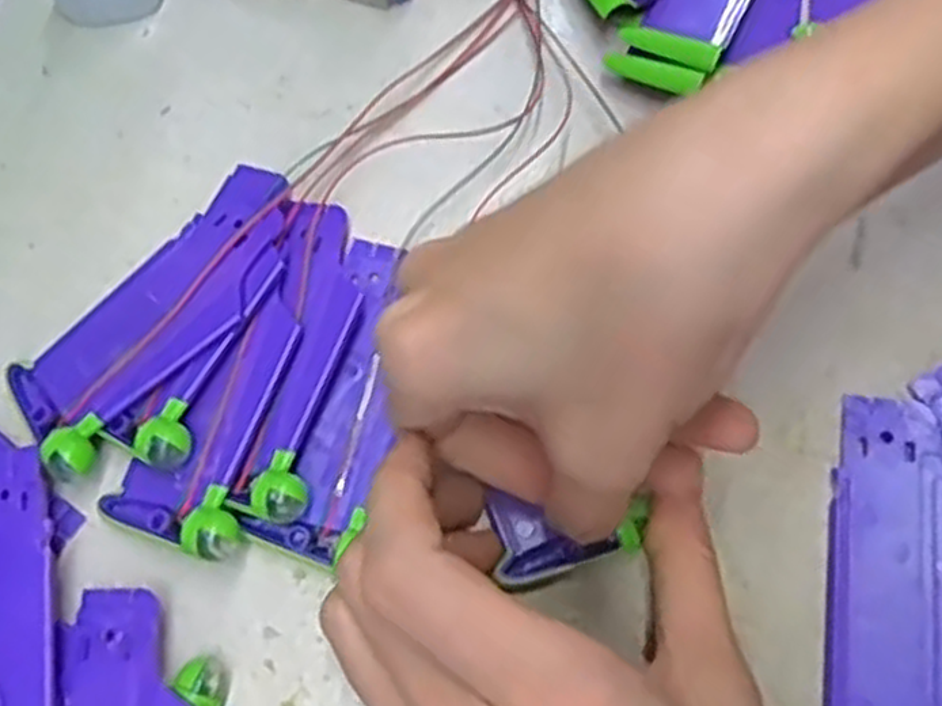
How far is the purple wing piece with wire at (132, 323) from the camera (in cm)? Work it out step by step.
Edges: (33, 435), (288, 210)
Actual span ≈ 9.8 cm
Span in the image = √((288 - 33)² + (435 - 210)²) = 340 px
Focal length ≈ 960 px
Depth = focal length × actual span / span in the image = 960 × 9.8 / 340 = 27.7 cm
